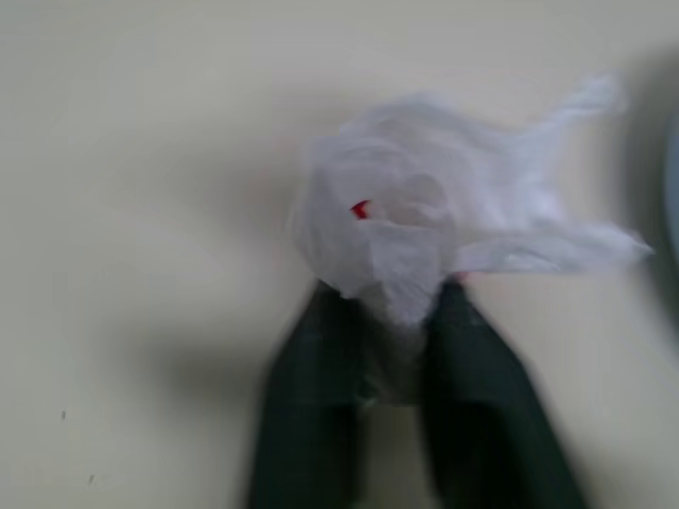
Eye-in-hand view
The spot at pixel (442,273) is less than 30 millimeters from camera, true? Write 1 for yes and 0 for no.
0

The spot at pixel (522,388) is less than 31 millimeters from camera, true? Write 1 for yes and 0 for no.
0

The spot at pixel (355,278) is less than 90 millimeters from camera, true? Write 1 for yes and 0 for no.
1

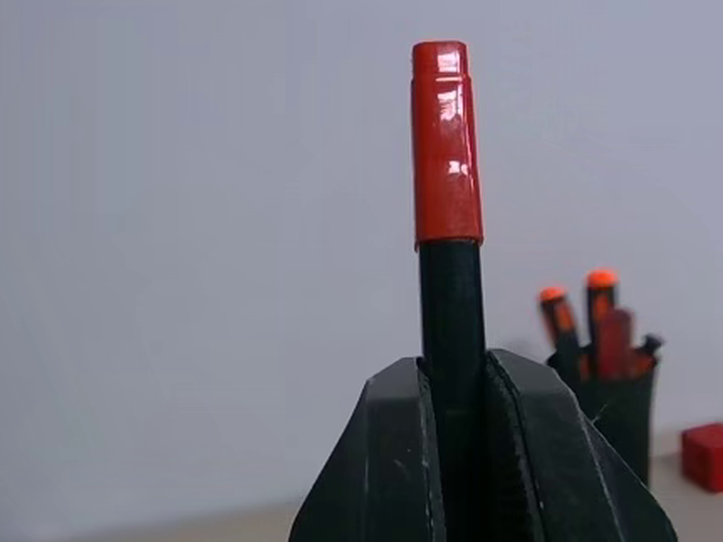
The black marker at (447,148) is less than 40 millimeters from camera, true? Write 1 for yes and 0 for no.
0

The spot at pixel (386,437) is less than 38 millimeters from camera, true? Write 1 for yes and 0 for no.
0

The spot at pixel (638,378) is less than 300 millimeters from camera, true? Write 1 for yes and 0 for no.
0

